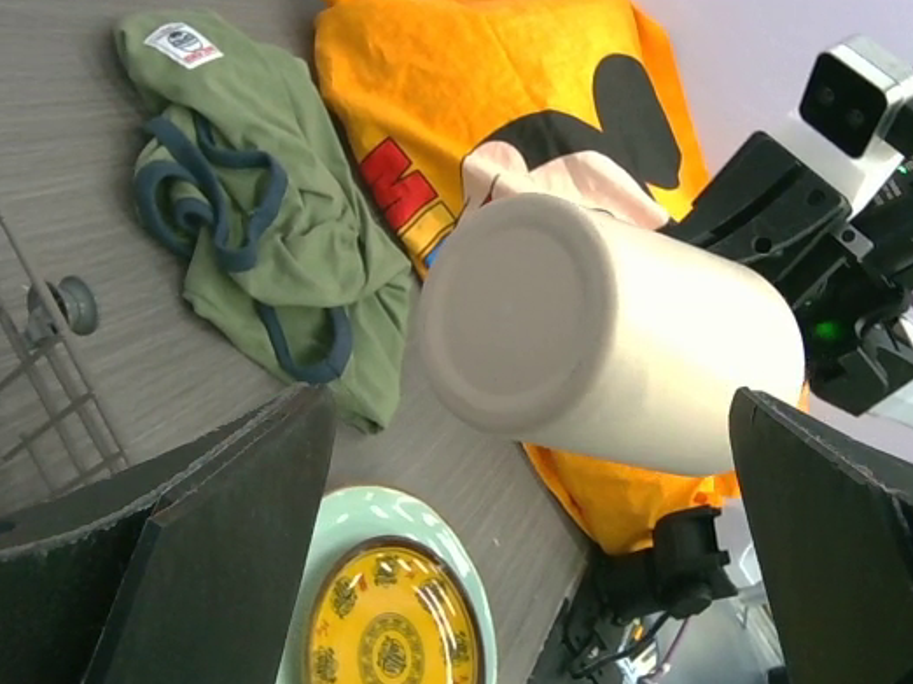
Q: real length of the olive-green garment, in cm?
A: 35 cm
Q: How far back from the lens is the dish rack, in cm?
A: 36 cm
Q: distance camera the olive-green garment
(Unit: cm)
A: 50 cm
